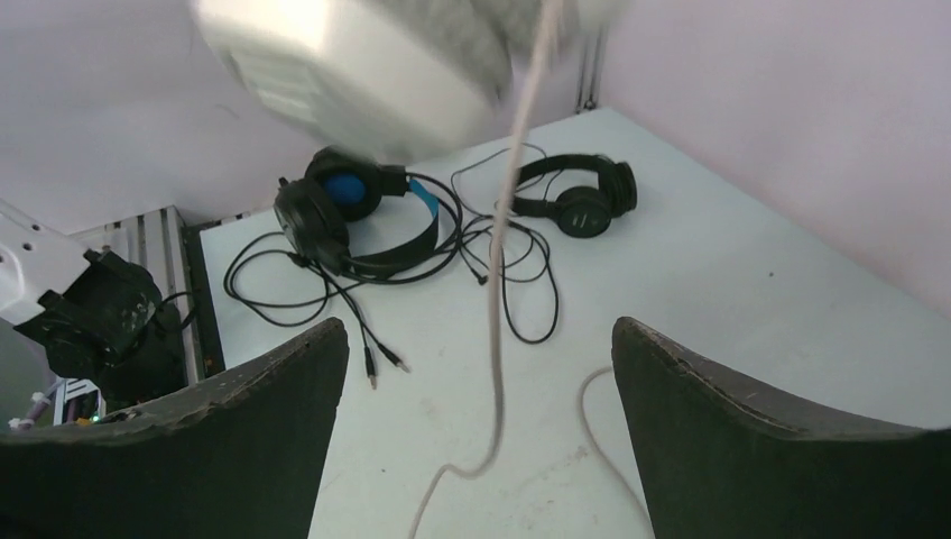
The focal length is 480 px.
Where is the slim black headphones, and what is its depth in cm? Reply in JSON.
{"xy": [325, 201], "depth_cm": 54.8}
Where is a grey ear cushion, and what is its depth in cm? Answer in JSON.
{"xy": [456, 30], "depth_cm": 14.0}
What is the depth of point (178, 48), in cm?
58.1
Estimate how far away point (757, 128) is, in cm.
64.0
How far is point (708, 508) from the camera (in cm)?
8.6
